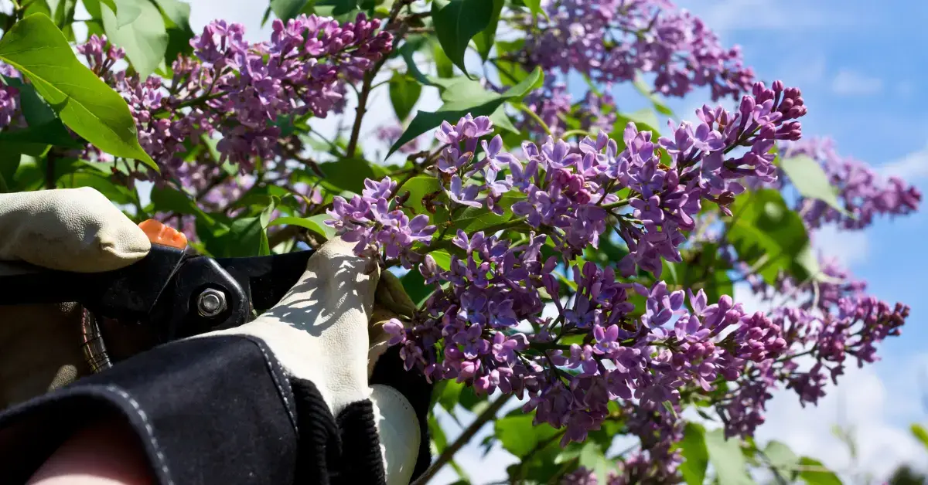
Checking the green leaf at [465, 109] against the black shear blade, the one with less depth is the black shear blade.
The black shear blade is roughly 21 mm across.
